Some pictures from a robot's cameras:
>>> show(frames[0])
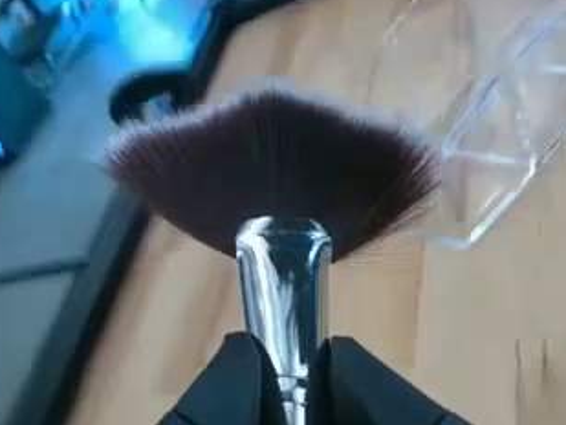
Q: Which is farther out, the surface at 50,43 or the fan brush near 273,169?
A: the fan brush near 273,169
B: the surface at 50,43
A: B: the surface at 50,43
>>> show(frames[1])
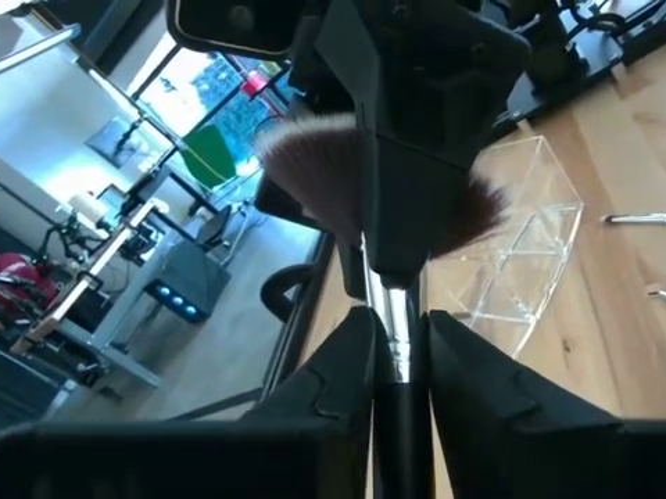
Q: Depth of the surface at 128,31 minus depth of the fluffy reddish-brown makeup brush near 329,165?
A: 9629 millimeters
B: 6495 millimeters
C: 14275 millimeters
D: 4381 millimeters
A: D: 4381 millimeters
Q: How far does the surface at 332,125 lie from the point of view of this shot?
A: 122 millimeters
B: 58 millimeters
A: A: 122 millimeters
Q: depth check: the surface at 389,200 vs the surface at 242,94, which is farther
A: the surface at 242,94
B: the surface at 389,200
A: A: the surface at 242,94
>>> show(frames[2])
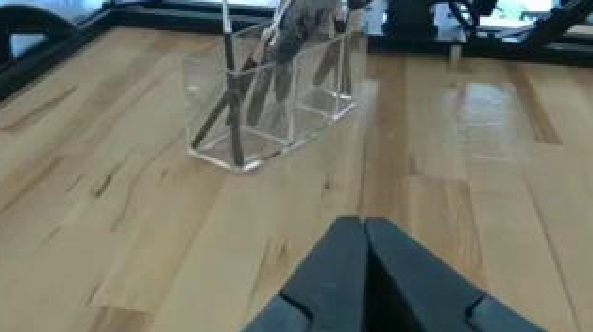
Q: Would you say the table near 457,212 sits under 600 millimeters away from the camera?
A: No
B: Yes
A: B: Yes
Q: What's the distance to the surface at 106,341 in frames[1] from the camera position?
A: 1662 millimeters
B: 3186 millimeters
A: B: 3186 millimeters
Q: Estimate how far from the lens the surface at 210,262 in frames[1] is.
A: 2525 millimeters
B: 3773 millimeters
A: B: 3773 millimeters
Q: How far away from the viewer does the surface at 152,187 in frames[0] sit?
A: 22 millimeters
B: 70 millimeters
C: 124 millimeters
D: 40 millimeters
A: C: 124 millimeters
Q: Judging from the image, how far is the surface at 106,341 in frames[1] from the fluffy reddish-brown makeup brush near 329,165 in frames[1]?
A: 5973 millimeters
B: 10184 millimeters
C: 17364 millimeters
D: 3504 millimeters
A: D: 3504 millimeters
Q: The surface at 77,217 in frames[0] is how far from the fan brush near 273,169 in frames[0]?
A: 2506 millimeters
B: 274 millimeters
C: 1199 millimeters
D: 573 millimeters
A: A: 2506 millimeters
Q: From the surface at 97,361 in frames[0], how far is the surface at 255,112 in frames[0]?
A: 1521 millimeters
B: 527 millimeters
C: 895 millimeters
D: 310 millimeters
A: D: 310 millimeters
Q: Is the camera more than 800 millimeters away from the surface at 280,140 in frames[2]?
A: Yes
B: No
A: B: No
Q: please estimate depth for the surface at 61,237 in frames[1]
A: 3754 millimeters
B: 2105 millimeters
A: A: 3754 millimeters
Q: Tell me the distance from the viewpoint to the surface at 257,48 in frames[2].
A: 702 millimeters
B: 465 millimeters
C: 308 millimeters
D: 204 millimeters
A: B: 465 millimeters
